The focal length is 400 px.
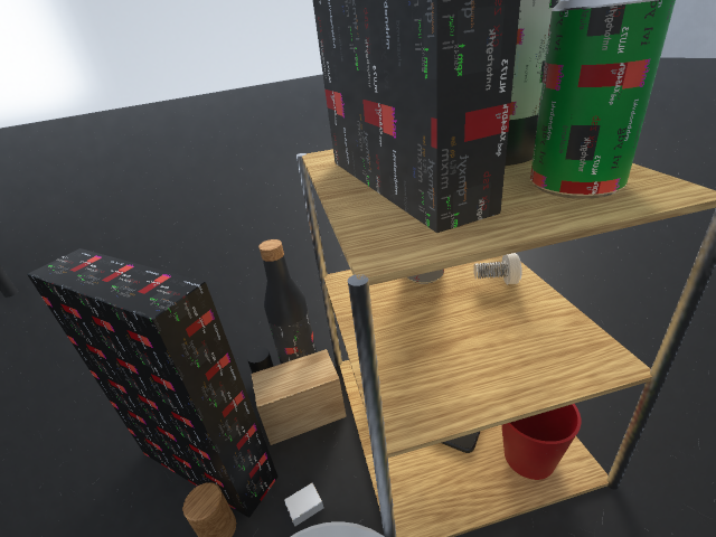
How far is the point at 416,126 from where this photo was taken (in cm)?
24.6

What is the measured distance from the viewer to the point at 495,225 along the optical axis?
26.4 centimetres

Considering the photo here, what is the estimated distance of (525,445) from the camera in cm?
41.5

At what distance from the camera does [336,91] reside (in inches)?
13.92

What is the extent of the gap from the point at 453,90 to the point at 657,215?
15.9cm

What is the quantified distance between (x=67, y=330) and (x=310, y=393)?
0.279 metres

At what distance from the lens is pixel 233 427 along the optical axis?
40.2 cm

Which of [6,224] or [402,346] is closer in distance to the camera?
[402,346]

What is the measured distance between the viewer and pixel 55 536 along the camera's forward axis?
46.1 cm

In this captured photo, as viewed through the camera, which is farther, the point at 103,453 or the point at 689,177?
the point at 689,177

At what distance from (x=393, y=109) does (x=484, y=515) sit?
1.384ft

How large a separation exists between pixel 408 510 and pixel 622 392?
0.341 m

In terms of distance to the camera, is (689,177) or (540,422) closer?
(540,422)

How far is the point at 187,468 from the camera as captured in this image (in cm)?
47.1

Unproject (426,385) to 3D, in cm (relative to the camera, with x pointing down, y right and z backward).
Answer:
(10.9, 6.4, -37.0)

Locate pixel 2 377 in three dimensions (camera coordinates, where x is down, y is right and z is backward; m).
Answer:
(0.195, -0.634, -0.705)

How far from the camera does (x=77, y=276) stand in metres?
0.369
